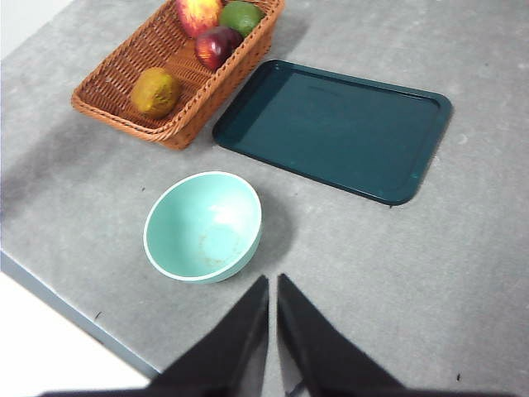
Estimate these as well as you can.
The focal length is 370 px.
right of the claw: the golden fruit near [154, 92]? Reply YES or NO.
NO

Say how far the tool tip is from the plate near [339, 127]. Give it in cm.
The fingertips are 36.1 cm from the plate near [339, 127].

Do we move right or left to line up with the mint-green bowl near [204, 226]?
The mint-green bowl near [204, 226]? left.

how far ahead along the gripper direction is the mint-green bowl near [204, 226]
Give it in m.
Approximately 0.277 m.

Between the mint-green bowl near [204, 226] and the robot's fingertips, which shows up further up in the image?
The mint-green bowl near [204, 226] is further up in the image.

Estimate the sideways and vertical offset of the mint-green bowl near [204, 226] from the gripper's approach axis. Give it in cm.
The alignment correction needed for the mint-green bowl near [204, 226] in the gripper's own frame is 7.6 cm to the left and 11.1 cm down.

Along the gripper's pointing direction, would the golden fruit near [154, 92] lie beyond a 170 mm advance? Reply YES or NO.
YES

